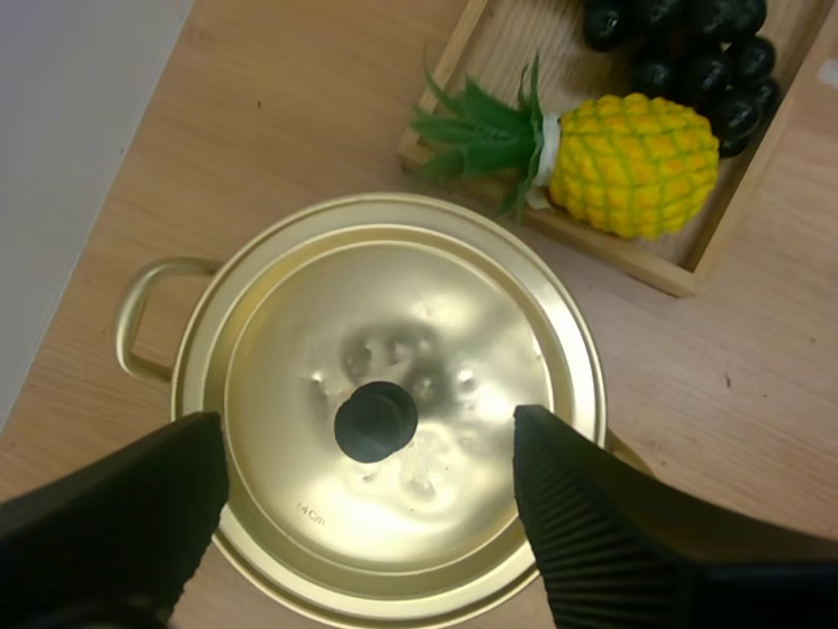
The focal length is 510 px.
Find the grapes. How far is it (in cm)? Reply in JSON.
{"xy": [707, 54], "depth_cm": 21.2}
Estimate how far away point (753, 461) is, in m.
0.256
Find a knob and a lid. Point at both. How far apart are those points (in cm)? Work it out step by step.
Knob: at (376, 419), depth ≈ 17.2 cm
Lid: at (394, 316), depth ≈ 19.9 cm
Gap across the image ≈ 3.5 cm
Depth gap = 19.9 - 17.2 = 2.7 cm
Straight-line distance = sqrt(gap across the image^2 + depth gap^2) = sqrt(3.5^2 + 2.7^2) = 4.4 cm
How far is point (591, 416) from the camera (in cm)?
19.3
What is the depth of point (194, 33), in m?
0.282
